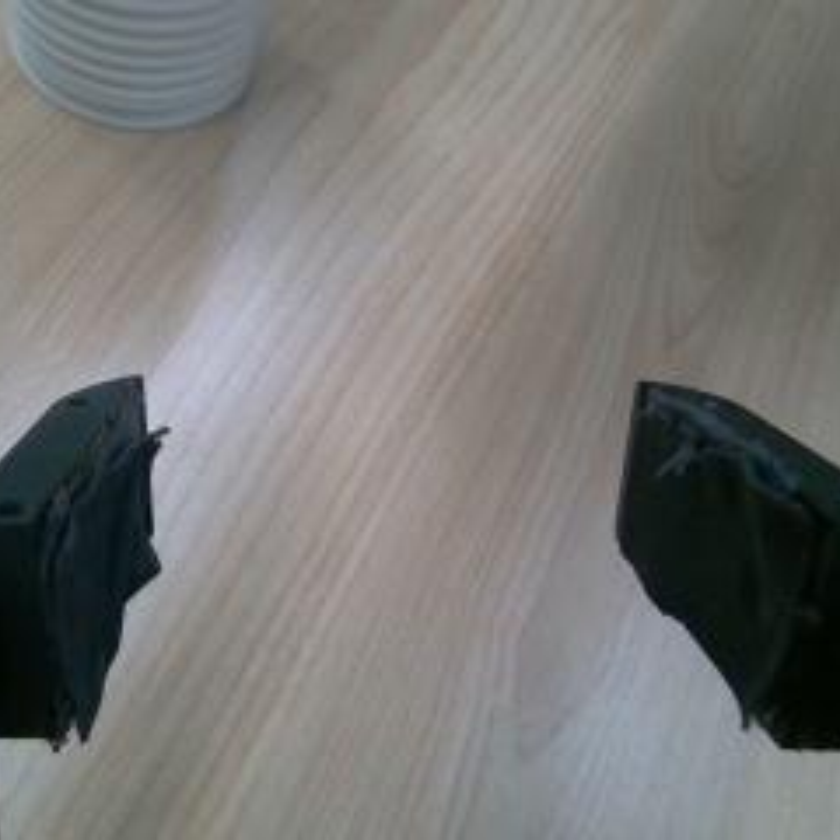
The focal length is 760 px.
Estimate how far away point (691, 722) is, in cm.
17.5
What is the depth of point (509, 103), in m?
0.254
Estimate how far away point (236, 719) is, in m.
0.156
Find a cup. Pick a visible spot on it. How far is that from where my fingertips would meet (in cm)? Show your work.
Where the fingertips would meet: at (379, 433), depth ≈ 11.2 cm
Cup: at (145, 61), depth ≈ 19.7 cm
Forward = object depth − fingertip depth = 19.7 − 11.2 = 8.5 cm
Right of the fingertips ≈ -5.3 cm
Down from the fingertips ≈ -9.6 cm
Straight-line distance = √(forward² + right² + down²) = √(8.5² + (-5.3)² + (-9.6)²) = 13.9 cm
